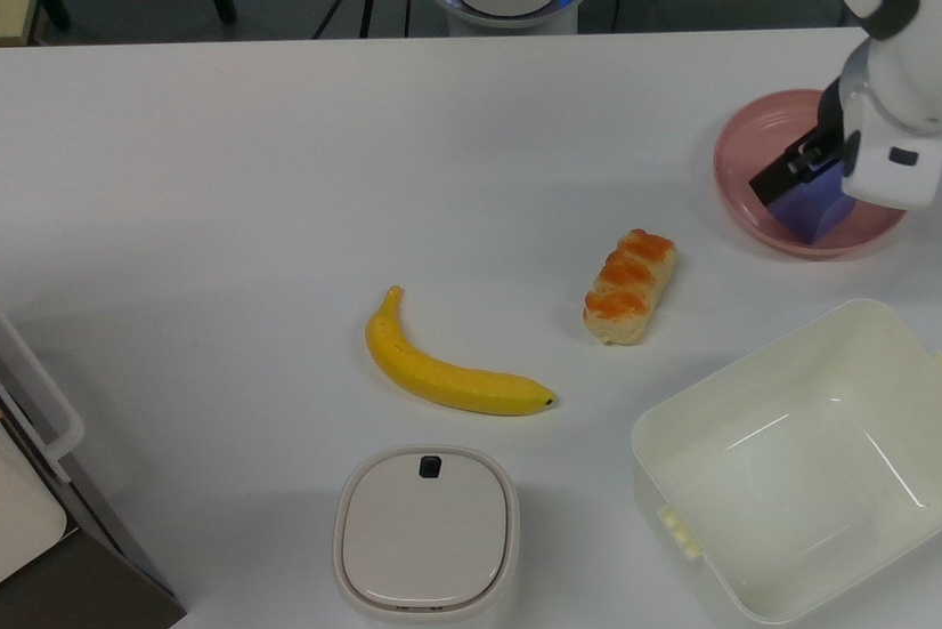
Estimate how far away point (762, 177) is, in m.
0.85
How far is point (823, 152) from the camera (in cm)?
81.3
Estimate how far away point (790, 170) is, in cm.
81.4
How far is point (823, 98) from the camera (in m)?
0.80
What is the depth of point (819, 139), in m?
0.81
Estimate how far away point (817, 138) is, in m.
0.81
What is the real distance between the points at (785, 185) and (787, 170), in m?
0.01
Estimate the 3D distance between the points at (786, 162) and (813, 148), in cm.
2.8
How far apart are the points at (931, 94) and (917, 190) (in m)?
0.08
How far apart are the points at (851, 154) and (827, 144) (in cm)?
7.4
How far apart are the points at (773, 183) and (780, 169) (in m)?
0.02
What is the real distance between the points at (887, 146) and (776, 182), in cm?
12.9
